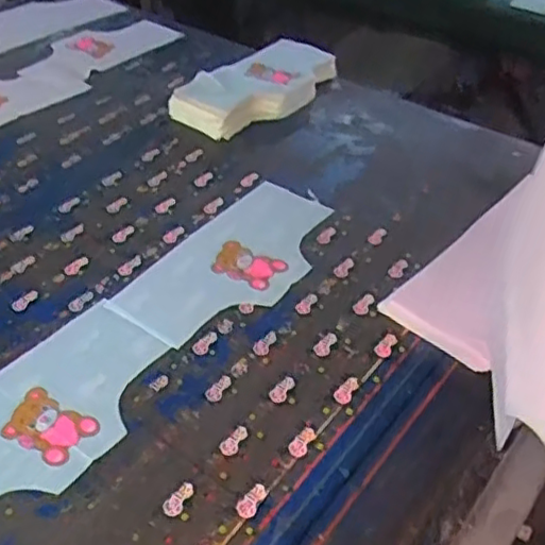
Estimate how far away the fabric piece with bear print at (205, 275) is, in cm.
81.0
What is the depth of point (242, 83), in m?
1.051
